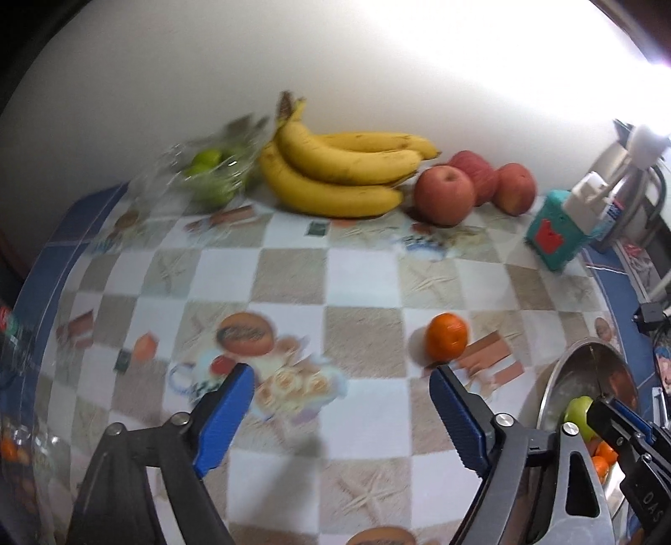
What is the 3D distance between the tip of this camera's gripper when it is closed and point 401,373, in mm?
82

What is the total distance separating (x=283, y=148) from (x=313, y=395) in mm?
251

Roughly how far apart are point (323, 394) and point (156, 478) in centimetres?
16.4

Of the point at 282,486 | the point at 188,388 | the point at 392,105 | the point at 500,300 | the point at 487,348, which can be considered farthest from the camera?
the point at 392,105

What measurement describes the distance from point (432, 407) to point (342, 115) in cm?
37.0

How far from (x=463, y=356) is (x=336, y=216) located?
192 mm

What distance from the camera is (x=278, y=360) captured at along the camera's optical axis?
0.193 m

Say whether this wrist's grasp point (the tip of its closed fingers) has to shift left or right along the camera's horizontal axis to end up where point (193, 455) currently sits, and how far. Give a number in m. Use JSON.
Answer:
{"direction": "left", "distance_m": 0.042}

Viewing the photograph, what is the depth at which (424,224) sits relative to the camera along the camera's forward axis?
28.4cm

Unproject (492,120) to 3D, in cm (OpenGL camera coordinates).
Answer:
(23.8, 27.2, -28.0)

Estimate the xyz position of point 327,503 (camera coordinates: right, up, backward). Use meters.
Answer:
(-0.009, -0.145, -0.136)

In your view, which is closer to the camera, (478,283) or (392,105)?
(478,283)

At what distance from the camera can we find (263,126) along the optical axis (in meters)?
0.315

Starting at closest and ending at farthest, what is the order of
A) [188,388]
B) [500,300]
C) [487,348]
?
1. [188,388]
2. [487,348]
3. [500,300]

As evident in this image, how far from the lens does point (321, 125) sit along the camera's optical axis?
313mm

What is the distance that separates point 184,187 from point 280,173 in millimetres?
122

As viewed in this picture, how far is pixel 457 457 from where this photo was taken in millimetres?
154

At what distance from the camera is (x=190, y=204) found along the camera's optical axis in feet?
0.971

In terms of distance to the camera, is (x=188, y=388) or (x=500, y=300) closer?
(x=188, y=388)

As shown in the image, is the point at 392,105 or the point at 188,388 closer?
the point at 188,388

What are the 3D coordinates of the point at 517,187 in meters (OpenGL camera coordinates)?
(0.252, 0.152, -0.277)

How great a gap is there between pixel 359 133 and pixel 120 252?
34.3 cm

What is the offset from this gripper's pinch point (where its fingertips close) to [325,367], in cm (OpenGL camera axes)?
(-1.1, -2.0, -6.2)

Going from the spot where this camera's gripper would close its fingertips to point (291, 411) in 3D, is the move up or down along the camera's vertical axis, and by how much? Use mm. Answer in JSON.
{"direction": "down", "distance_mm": 50}

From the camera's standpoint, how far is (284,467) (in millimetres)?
150

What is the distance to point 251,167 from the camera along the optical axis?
0.875 ft

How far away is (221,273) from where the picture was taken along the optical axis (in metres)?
0.233
